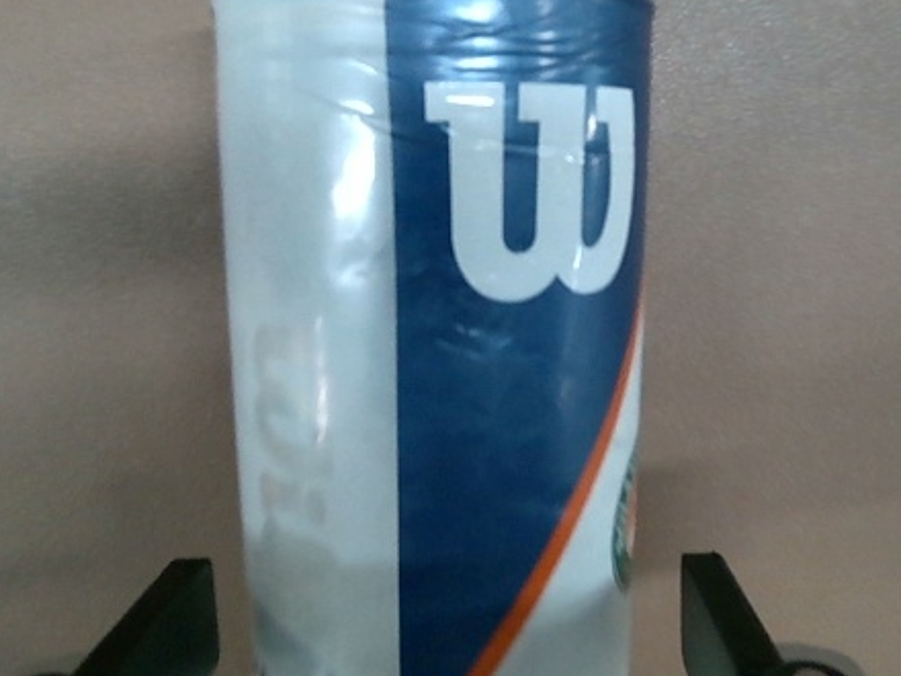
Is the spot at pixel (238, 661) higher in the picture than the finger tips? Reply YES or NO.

NO.

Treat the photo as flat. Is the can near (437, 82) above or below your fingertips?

Above.

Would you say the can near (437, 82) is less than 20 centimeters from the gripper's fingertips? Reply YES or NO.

YES.

